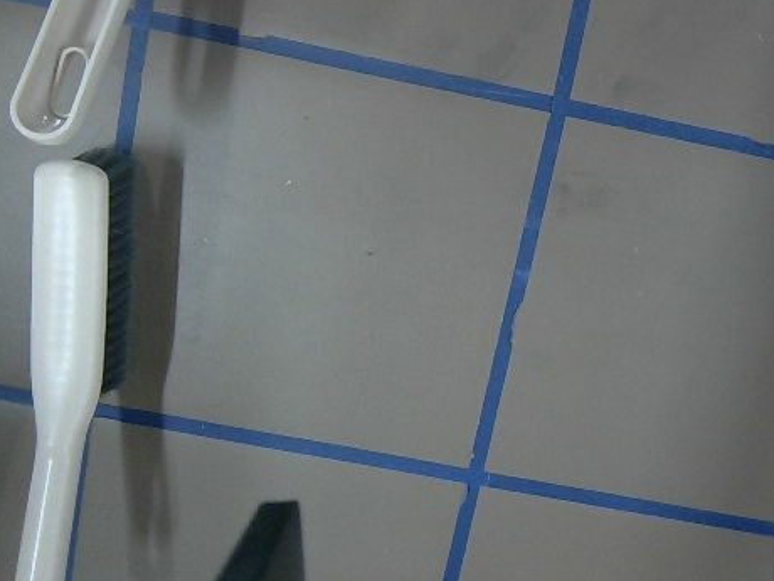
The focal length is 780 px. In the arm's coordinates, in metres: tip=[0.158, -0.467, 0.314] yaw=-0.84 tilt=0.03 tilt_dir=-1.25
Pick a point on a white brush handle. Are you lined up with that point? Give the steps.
White brush handle: pixel (69, 233)
Spot straight below the gripper: (484, 274)
Offset right in the image ≈ -0.217 m
Offset up in the image ≈ 0.036 m
Image right, in the arm's axes = (cos(yaw), sin(yaw)) = (cos(-0.84), sin(-0.84)) = (0.667, -0.745)
Image up, in the arm's axes = (-sin(yaw), cos(yaw)) = (0.745, 0.667)
Move = offset right * image right + offset up * image up = -0.217 * (0.667, -0.745) + 0.036 * (0.745, 0.667) = (-0.118, 0.186) m
Goal = tip + move = (0.158, -0.467) + (-0.118, 0.186) = (0.040, -0.281) m
Distance to move = sqrt((-0.118)^2 + 0.186^2) = 0.220 m
Lined up (within 0.02 m)? 0.220 >= 0.02, so no
